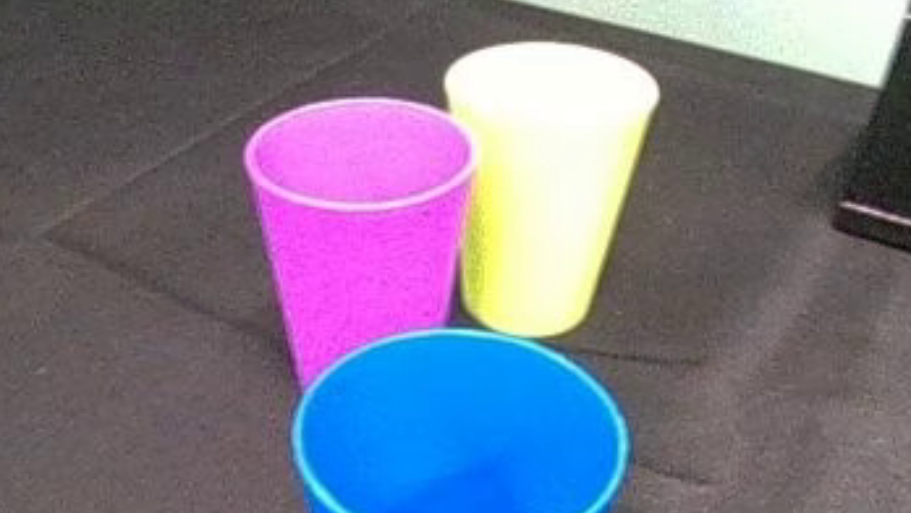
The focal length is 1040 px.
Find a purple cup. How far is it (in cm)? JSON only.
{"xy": [362, 234], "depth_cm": 26.6}
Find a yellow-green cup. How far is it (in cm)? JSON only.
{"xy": [551, 181], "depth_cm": 30.5}
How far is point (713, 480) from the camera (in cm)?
30.2
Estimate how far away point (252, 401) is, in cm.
33.0
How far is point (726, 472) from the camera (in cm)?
30.5
